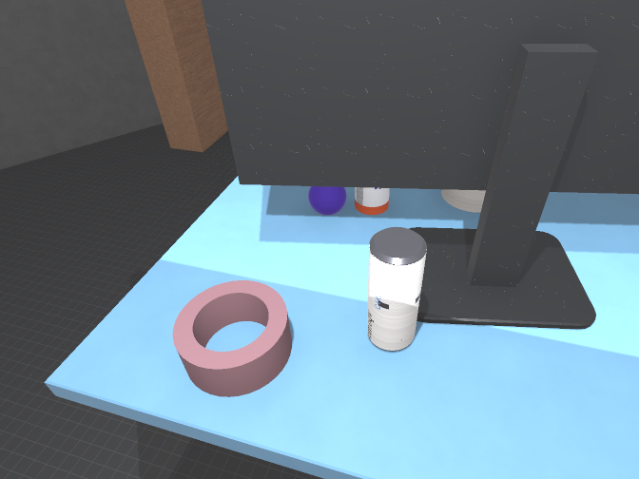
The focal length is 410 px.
### Distance of point 219,105 from the lens in cm?
270.9 centimeters

### The monitor at 499,119 or the ball at 327,199: which one is farther away from the camera?
the ball

### How much more depth does point 551,236 have than point 125,400 in cm?
13.6 centimeters

### Does the camera see the can at 395,286 at a greater distance than point 466,269?
no

### From this vantage point, how far off is point 70,332 in cm?
158.0 centimeters

### Can you measure the can at 395,286 to the monitor at 499,119 in cm?
19.1 centimeters

